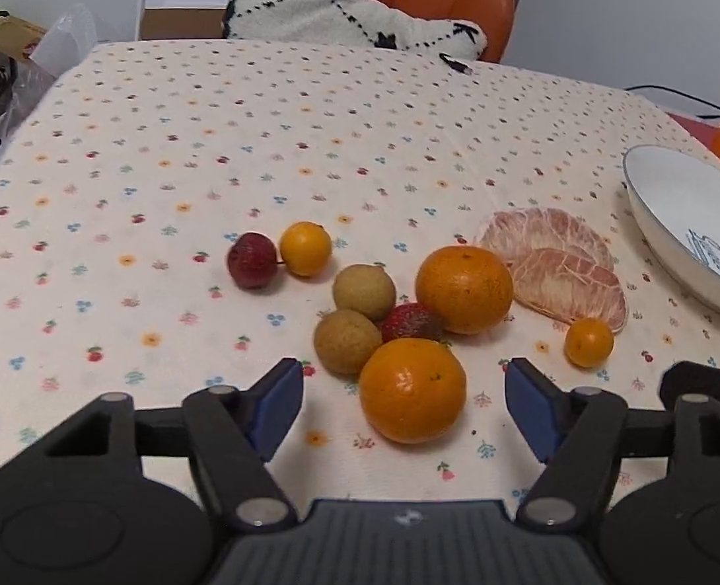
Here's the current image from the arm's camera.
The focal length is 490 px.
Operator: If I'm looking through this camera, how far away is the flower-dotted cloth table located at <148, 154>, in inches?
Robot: 11in.
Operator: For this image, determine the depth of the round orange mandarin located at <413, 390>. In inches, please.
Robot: 6in.
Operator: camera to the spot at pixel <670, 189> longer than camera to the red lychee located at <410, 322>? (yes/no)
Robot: Yes.
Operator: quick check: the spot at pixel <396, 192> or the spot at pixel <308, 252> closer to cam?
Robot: The spot at pixel <308, 252>.
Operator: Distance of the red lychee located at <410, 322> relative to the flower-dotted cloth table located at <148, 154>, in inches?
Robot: 8in.
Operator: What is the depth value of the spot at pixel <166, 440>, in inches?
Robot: 4in.
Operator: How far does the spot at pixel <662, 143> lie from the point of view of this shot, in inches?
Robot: 19in.
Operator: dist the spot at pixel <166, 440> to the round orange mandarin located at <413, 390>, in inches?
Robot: 4in.
